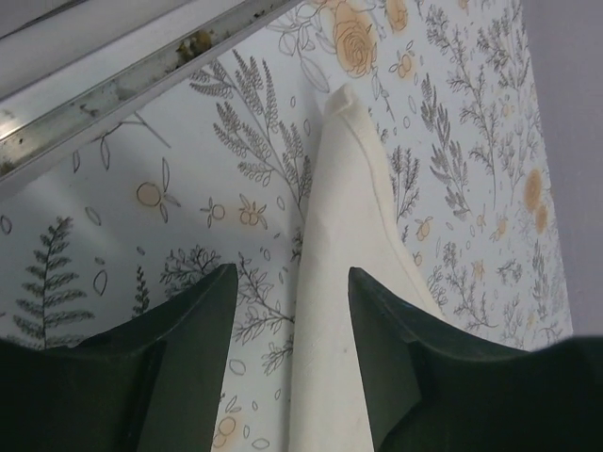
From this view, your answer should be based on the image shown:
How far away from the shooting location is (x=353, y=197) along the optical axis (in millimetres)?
178

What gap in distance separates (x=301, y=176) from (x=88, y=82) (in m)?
0.09

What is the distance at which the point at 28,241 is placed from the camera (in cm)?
10.9

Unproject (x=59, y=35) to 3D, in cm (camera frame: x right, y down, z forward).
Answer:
(-7.2, -5.9, 11.2)

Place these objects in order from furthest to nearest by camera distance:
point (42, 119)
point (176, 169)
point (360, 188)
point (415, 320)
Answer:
point (360, 188), point (176, 169), point (42, 119), point (415, 320)

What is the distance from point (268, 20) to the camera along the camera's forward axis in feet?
0.49

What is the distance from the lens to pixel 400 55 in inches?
7.94

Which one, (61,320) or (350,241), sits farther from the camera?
(350,241)

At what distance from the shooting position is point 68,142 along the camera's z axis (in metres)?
0.11

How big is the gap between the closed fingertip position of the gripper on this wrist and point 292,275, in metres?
0.03

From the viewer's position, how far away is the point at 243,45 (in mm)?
144

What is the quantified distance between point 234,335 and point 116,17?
126 millimetres

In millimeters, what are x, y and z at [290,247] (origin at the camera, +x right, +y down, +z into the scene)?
(-2, 8, 171)

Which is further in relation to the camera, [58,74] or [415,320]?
[58,74]

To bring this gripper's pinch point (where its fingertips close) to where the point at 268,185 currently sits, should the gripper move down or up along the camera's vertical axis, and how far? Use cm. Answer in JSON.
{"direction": "up", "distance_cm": 3.7}

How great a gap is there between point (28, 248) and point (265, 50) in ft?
0.37

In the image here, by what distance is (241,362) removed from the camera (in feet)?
0.53

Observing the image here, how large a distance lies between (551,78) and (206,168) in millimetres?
334

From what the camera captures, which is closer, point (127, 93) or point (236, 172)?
point (127, 93)

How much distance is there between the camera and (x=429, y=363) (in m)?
0.06

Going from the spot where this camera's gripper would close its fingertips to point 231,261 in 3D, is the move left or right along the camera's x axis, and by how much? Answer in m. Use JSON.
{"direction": "left", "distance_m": 0.024}

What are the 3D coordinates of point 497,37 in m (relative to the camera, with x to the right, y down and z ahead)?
(0.147, -0.139, 0.265)

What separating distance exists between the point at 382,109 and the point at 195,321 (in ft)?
0.51

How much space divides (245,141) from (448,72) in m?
0.16

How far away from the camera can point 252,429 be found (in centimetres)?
17.0

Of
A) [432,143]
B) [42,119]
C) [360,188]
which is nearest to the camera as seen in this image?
[42,119]

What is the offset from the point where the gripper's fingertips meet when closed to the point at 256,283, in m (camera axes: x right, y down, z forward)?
(-0.015, 0.006, 0.012)
